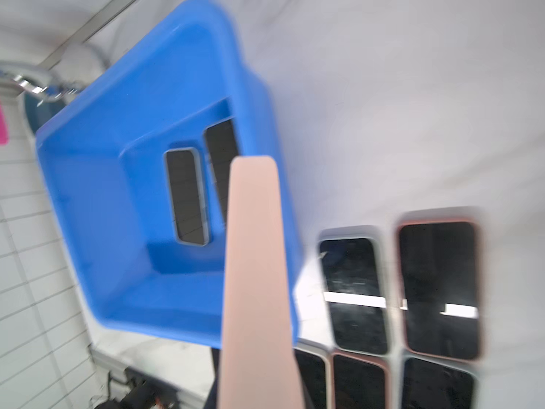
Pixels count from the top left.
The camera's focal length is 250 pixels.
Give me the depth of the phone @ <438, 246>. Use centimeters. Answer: Approximately 25.2 centimeters.
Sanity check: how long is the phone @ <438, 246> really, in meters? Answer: Approximately 0.145 meters.
